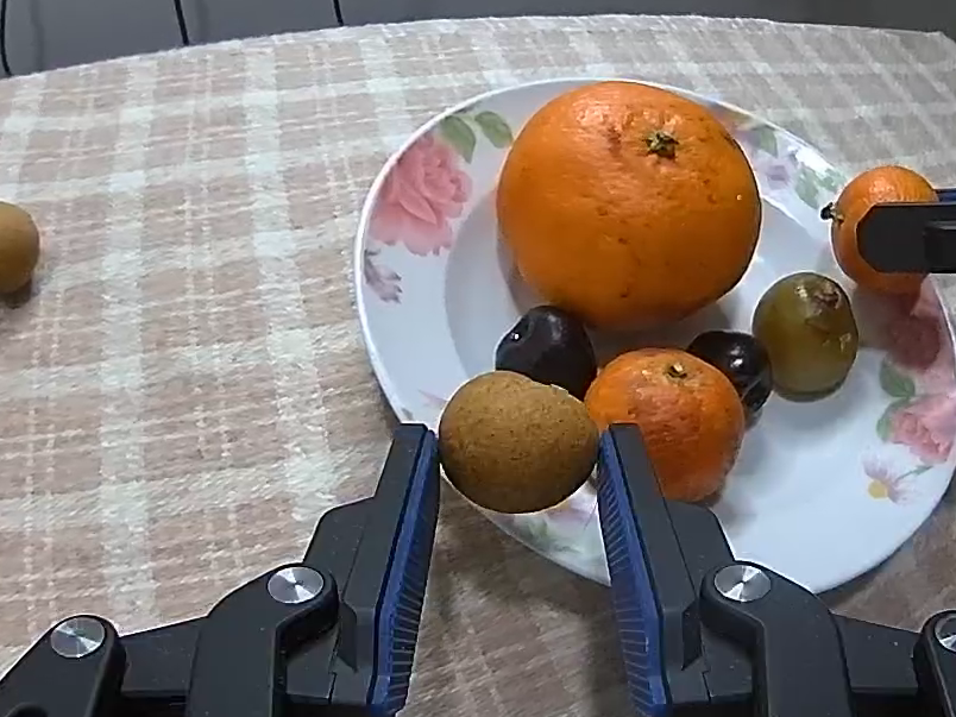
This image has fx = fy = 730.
Suppose scene points in front of the lens get negative z values. Which object's z is the minimum of the two, the kiwi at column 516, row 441 or the large orange at column 628, row 194?
a: the kiwi
b: the large orange
Answer:
b: the large orange
Suppose someone stood far beyond both objects, looking straight back toward the camera. Which would be farther from them, the kiwi or the large orange at column 628, row 194?
a: the kiwi
b: the large orange
Answer:
a: the kiwi
